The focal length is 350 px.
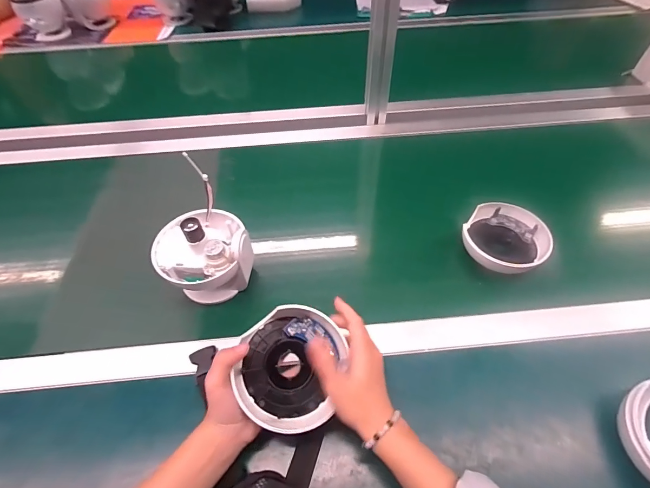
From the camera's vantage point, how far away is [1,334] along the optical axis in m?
0.64

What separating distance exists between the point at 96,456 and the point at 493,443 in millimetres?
458

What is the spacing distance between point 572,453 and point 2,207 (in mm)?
1087

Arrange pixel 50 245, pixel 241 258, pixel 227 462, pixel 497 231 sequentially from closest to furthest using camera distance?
1. pixel 227 462
2. pixel 241 258
3. pixel 497 231
4. pixel 50 245

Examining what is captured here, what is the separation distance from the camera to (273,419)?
333mm

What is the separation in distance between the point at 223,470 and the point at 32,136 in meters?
0.87

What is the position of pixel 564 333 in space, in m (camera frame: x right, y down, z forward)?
(0.290, 0.108, 0.423)

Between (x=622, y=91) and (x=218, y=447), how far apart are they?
3.385 ft

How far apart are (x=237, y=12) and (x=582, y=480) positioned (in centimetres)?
131.7

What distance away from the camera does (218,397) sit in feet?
1.07

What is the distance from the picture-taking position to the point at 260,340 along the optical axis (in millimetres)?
377

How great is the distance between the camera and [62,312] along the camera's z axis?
62.8 cm

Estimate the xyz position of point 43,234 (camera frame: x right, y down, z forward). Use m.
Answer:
(-0.697, -0.023, 0.874)

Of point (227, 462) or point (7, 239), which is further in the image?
point (7, 239)

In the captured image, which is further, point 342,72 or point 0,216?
point 342,72

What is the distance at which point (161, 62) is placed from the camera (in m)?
1.12

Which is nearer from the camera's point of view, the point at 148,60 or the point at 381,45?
the point at 381,45

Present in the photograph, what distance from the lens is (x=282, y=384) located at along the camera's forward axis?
14.41 inches

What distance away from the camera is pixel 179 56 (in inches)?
44.49

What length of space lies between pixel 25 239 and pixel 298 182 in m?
0.68

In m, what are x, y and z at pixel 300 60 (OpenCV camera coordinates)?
(-0.079, -0.583, 1.121)

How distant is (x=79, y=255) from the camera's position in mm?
632

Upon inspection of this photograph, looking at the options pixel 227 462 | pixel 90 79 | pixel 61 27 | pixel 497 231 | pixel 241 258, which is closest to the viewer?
pixel 227 462
